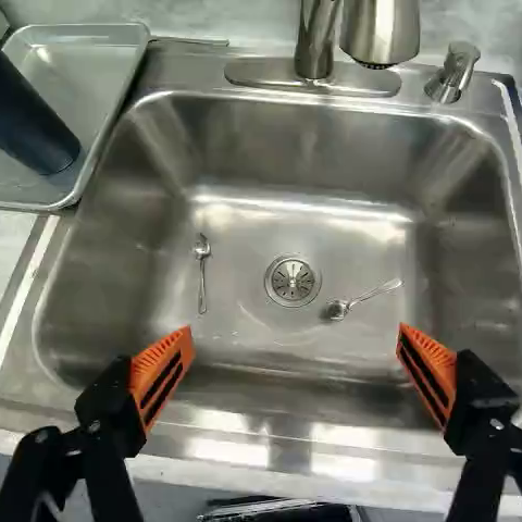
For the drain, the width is eleven centimetres.
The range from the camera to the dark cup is twenty-four centimetres.
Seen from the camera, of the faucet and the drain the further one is the drain.
